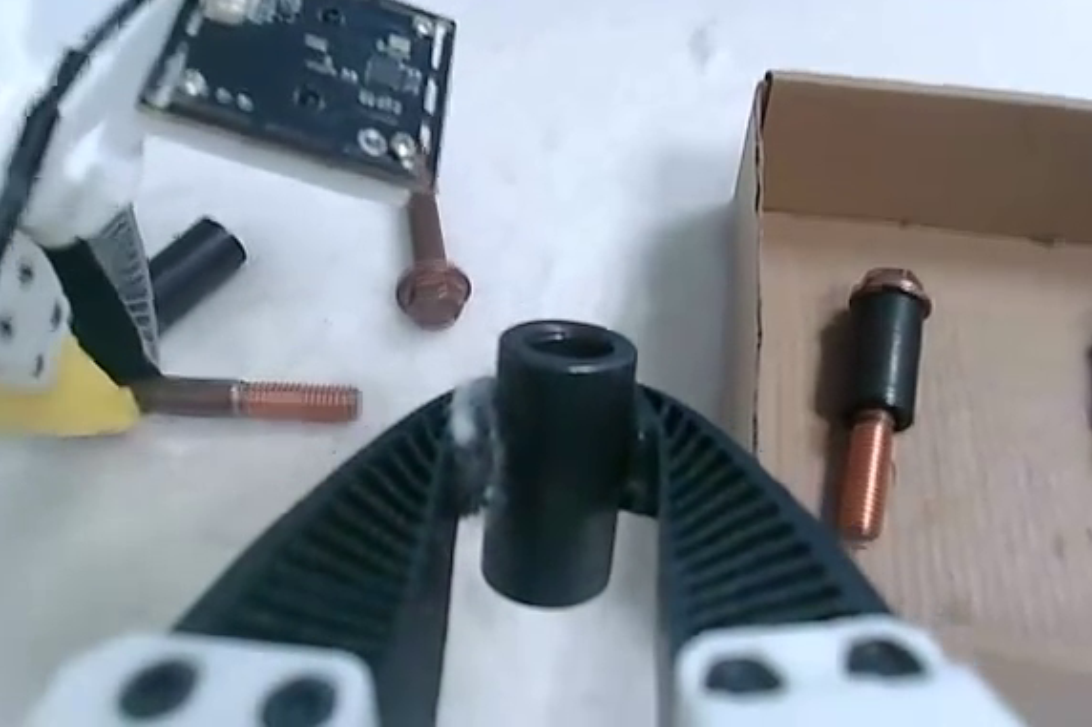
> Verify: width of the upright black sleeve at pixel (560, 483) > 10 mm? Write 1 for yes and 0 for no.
1
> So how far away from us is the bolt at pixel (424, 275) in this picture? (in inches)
approximately 9.4 in
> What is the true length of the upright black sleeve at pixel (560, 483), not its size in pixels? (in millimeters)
approximately 41 mm
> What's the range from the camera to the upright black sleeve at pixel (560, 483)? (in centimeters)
approximately 11.9 cm
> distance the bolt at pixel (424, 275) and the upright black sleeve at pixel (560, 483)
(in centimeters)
approximately 13.0 cm
